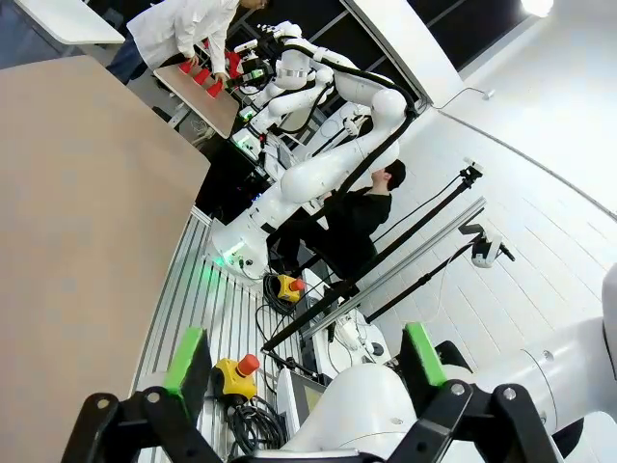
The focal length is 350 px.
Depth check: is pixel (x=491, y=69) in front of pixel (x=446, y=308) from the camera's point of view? nope
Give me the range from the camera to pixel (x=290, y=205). 1.02 m
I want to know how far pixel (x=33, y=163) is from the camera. 0.46 m
